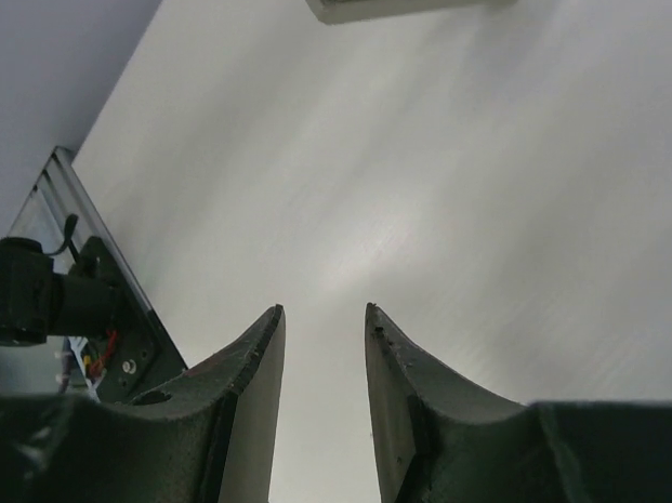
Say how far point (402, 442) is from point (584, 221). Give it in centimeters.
~21.2 centimeters
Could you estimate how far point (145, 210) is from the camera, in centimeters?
~47.1 centimeters
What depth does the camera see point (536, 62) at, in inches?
~10.5 inches
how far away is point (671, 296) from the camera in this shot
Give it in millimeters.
~209 millimeters
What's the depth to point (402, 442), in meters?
~0.075 meters
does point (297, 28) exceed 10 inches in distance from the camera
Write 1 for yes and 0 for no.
1
